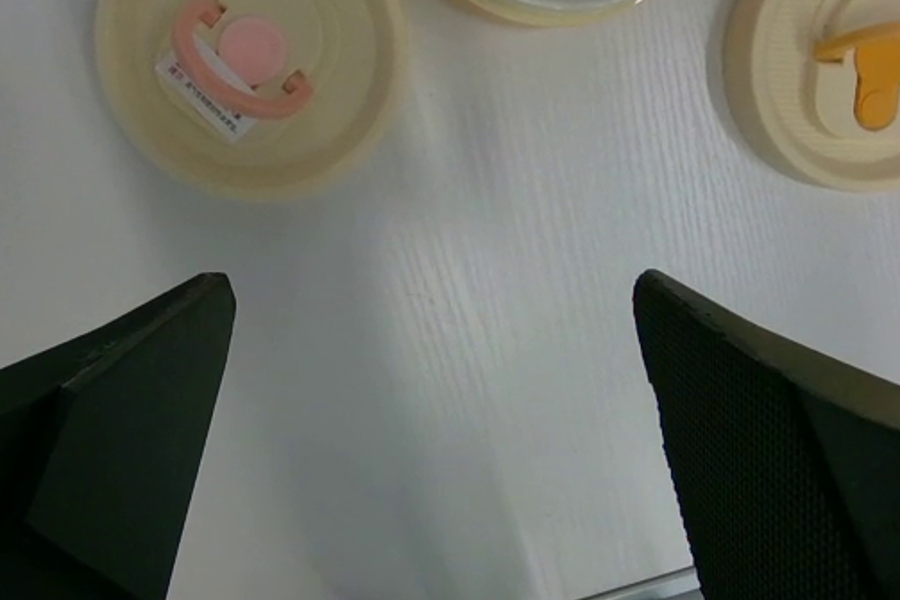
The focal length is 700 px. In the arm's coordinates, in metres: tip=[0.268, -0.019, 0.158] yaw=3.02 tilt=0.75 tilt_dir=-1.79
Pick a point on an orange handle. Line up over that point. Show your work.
Orange handle: at (897, 29)
Going straight down, the gripper lands at: (401, 204)
Offset right in the image ≈ 0.182 m
Offset up in the image ≈ 0.068 m
Image right, in the arm's axes = (cos(yaw), sin(yaw)) = (cos(3.02), sin(3.02)) = (-0.993, 0.121)
Image up, in the arm's axes = (-sin(yaw), cos(yaw)) = (-0.121, -0.993)
Move = offset right × image right + offset up × image up = 0.182 × (-0.993, 0.121) + 0.068 × (-0.121, -0.993) = (-0.189, -0.046) m
Goal = tip + move = (0.268, -0.019) + (-0.189, -0.046) = (0.079, -0.065) m
Distance to move = √((-0.189)² + (-0.046)²) = 0.195 m
Already lined up (within 0.02 m)? 0.195 ≥ 0.02, so no
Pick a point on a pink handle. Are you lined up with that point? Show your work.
Pink handle: at (201, 9)
Going straight down, the gripper lands at: (401, 204)
Offset right in the image ≈ -0.073 m
Offset up in the image ≈ 0.076 m
Image right, in the arm's axes = (cos(yaw), sin(yaw)) = (cos(3.02), sin(3.02)) = (-0.993, 0.121)
Image up, in the arm's axes = (-sin(yaw), cos(yaw)) = (-0.121, -0.993)
Move = offset right × image right + offset up × image up = -0.073 × (-0.993, 0.121) + 0.076 × (-0.121, -0.993) = (0.063, -0.084) m
Goal = tip + move = (0.268, -0.019) + (0.063, -0.084) = (0.331, -0.103) m
Distance to move = √(0.063² + (-0.084)²) = 0.105 m
Lined up (within 0.02 m)? 0.105 ≥ 0.02, so no
